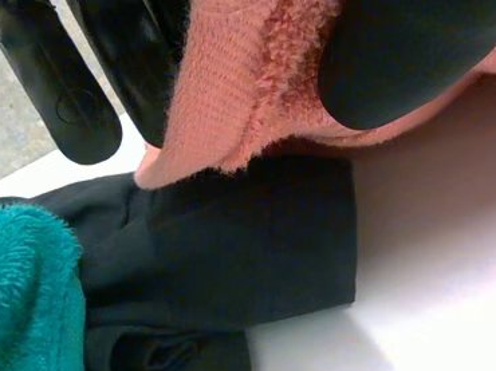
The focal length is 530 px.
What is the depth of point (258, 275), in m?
0.191
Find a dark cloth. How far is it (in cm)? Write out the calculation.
Position in the image: (237, 257)
Edge pixels: (87, 329), (354, 272)
Size in pixels = √((354 − 87)² + (329 − 272)²) = 273 px
Actual size ≈ 9.7 cm
Depth = focal length × actual size ÷ size in pixels = 530 × 9.7 ÷ 273 = 18.8 cm
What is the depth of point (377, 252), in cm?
20.3
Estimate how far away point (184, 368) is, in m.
0.180
